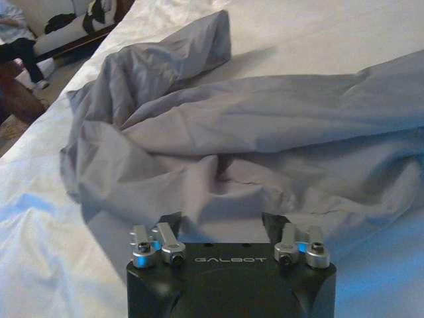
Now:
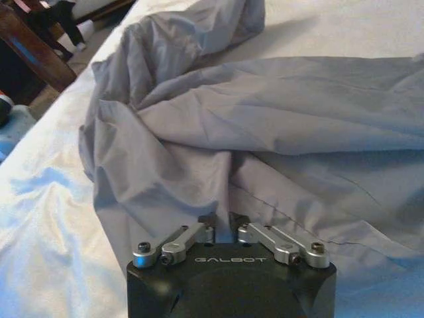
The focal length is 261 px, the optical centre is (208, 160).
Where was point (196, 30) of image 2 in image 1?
[172, 57]
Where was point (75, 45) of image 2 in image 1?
[36, 82]
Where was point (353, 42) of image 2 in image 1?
[308, 65]
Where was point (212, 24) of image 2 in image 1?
[187, 52]
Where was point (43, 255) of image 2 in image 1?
[23, 282]
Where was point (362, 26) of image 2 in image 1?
[312, 52]
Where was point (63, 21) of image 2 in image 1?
[22, 59]
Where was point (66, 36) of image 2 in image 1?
[25, 73]
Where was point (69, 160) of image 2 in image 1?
[48, 185]
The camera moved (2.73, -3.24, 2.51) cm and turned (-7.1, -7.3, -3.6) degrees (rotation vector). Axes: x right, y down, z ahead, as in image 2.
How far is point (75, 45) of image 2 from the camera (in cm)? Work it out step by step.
Match in image 1: (36, 82)
Lens distortion: small
Corrected for the turn = (36, 82) rotated by (7.1, 7.3, 3.6) degrees = (80, 43)
Parallax in x = 80 − 75 = 5 px, too small to triangulate
Estimated depth ≈ 337.5 cm
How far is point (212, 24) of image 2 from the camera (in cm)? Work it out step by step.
Match in image 1: (187, 52)
Lens distortion: small
Corrected for the turn = (187, 52) rotated by (7.1, 7.3, 3.6) degrees = (228, 12)
Parallax in x = 228 − 212 = 16 px
Pixels from centre = 228 − 208 = 20 px
Depth = (focal length × move right − pixels from centre × move ahead) / parallax = (261 × 2.73 − 20 × 2.51) / 16 = (712.53 − 50.2) / 16 = 662.33 / 16 = 41.4 cm
